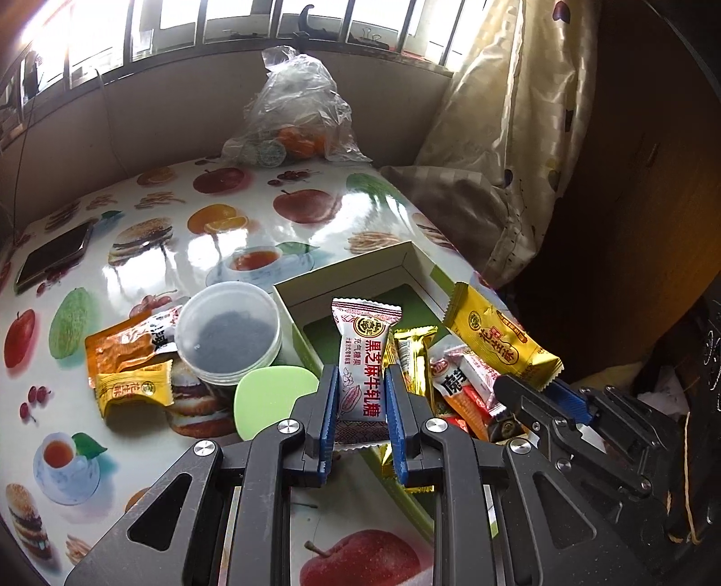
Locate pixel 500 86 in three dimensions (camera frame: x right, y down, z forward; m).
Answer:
(0.345, -0.526, 0.452)

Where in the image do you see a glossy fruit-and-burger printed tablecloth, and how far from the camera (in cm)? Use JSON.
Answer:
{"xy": [189, 235], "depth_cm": 27.4}

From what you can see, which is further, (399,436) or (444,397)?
(444,397)

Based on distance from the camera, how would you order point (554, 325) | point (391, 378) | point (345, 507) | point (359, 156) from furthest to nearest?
point (554, 325)
point (359, 156)
point (345, 507)
point (391, 378)

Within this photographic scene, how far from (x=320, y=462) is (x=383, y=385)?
4.9cm

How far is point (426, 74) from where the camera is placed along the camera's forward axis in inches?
18.94

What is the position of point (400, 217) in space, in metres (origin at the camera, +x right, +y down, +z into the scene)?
(0.056, -0.114, 0.355)

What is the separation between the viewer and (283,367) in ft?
0.470

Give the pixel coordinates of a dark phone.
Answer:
[54,257]

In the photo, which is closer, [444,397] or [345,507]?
[345,507]

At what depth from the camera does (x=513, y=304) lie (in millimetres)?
725

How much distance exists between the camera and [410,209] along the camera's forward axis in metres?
0.374

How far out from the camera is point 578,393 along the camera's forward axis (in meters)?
0.115

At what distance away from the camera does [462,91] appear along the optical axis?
0.488m

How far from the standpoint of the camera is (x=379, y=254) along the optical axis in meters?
0.259

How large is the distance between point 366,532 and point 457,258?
0.992ft

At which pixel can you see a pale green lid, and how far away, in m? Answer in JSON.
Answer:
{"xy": [271, 397], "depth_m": 0.131}

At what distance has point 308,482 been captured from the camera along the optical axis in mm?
66

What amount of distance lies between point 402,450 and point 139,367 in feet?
0.706

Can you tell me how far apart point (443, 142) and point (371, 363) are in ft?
2.166
